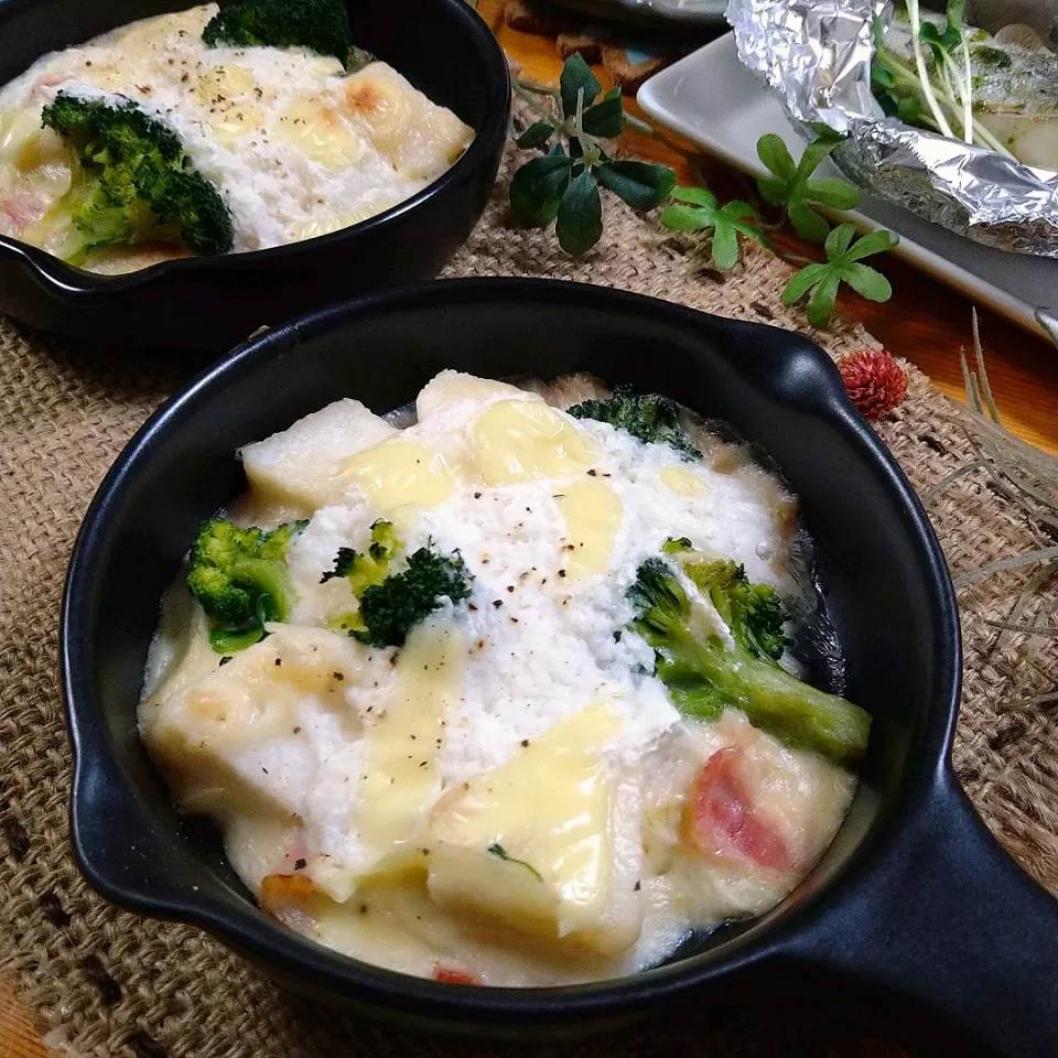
- How wide do my fingers need to spread to hold the potato slice at (544, 843)?
A. 2 cm
B. 8 cm
C. 4 cm
- C
- Along its longest axis, how long is the broccoli floret at (741, 662)?
A. 5 cm
B. 11 cm
- A
- how wide is the baked food in bowl at (503, 684), more than 27 cm?
A. No
B. Yes
- A
